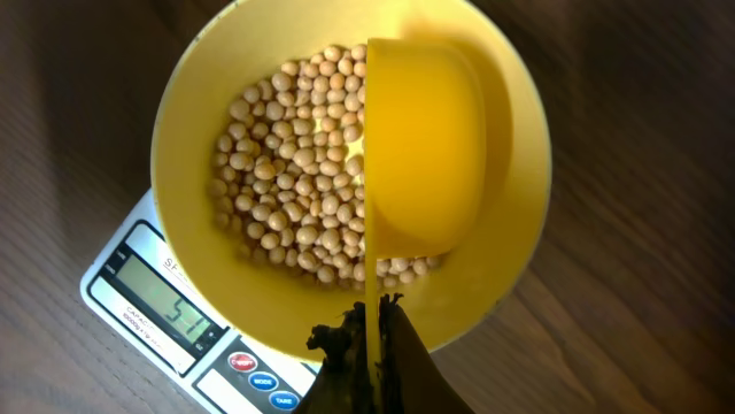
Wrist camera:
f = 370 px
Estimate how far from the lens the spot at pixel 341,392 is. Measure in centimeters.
About 6.2 cm.
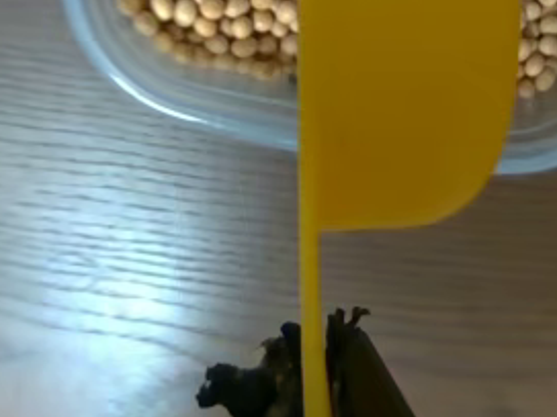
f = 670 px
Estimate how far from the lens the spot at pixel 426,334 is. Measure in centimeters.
About 29.6 cm.
